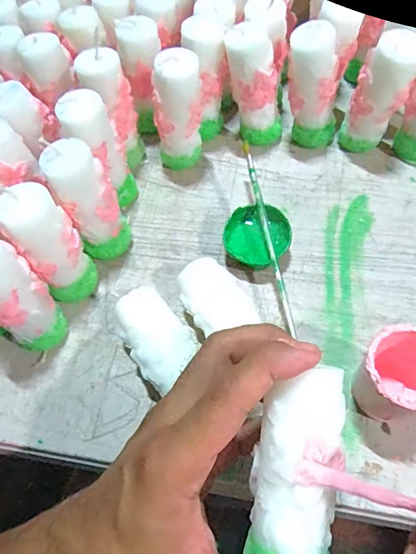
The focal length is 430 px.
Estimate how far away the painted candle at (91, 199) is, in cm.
34.1
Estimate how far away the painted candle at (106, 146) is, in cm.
36.4
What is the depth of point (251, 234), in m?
0.35
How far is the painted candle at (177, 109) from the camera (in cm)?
38.9
